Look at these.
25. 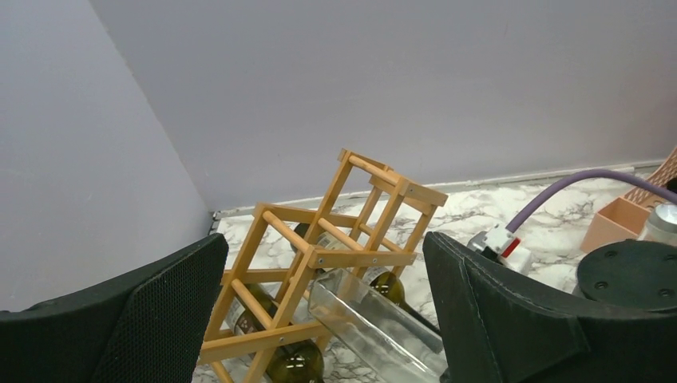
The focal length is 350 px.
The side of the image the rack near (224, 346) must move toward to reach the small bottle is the right.
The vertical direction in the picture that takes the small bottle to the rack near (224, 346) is down.
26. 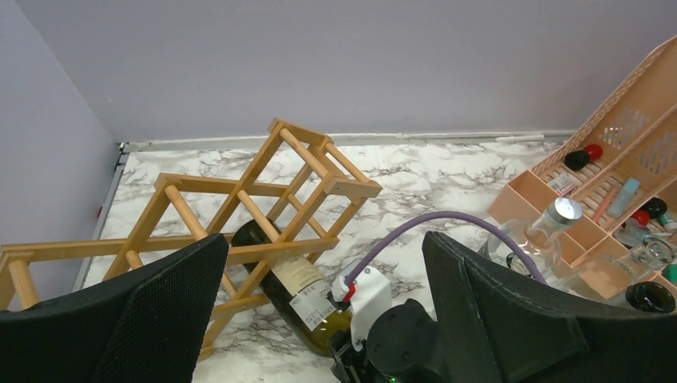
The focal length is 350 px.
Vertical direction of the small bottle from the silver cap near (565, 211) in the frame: down
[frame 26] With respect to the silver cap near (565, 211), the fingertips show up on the left side of the frame.
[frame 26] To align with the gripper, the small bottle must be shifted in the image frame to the left.
